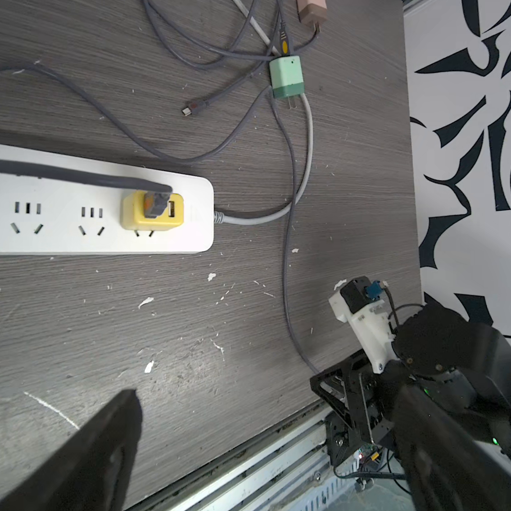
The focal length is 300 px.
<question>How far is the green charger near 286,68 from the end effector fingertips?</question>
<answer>40.2 cm</answer>
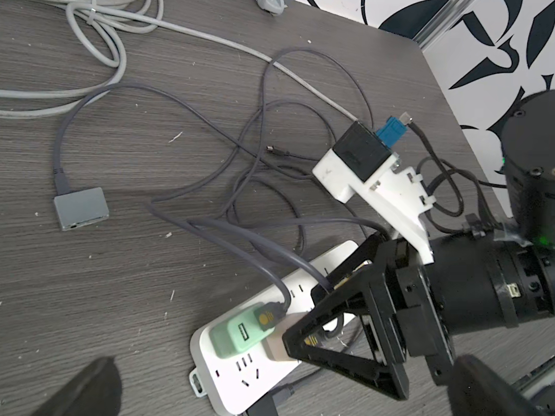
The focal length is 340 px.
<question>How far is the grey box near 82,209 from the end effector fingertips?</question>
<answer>28.1 cm</answer>
